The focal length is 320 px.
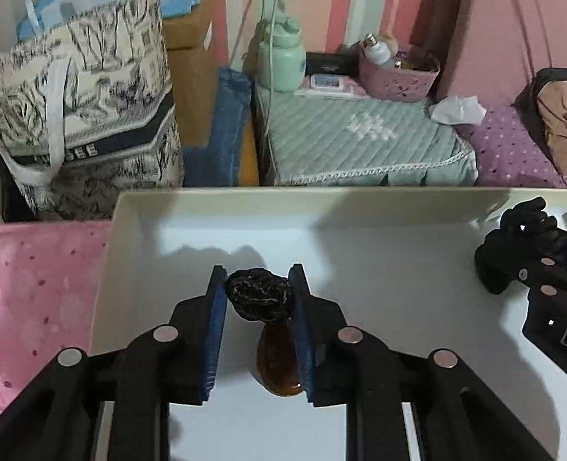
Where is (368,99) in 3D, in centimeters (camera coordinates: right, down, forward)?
(20.9, -30.6, 69.4)

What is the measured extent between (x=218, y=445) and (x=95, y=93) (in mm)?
342

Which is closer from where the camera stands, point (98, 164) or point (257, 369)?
point (257, 369)

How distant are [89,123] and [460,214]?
0.364m

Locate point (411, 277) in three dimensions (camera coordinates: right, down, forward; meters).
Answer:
(0.067, 0.025, 0.155)

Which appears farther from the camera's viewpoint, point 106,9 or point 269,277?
point 106,9

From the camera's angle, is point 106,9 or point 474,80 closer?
point 106,9

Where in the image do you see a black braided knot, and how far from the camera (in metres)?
(257, 299), 0.116 metres

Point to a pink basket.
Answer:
[398,73]

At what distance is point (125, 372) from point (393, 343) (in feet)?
0.391

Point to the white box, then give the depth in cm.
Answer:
(308, 202), 14.2 cm

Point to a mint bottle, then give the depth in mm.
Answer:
(281, 60), 612 mm

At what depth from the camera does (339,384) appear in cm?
7.0

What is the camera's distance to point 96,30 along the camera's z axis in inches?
9.16

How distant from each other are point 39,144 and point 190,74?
0.257 m

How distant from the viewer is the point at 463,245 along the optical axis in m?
0.165

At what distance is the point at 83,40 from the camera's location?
9.18 inches

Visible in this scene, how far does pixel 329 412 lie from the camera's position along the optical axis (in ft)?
0.404

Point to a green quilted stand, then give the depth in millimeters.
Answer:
[359,143], 619 millimeters

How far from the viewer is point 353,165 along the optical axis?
1.921 feet

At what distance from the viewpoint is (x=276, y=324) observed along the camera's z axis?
120 millimetres

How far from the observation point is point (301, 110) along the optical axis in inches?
25.84

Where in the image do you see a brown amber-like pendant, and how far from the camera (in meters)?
[278, 364], 0.119 meters
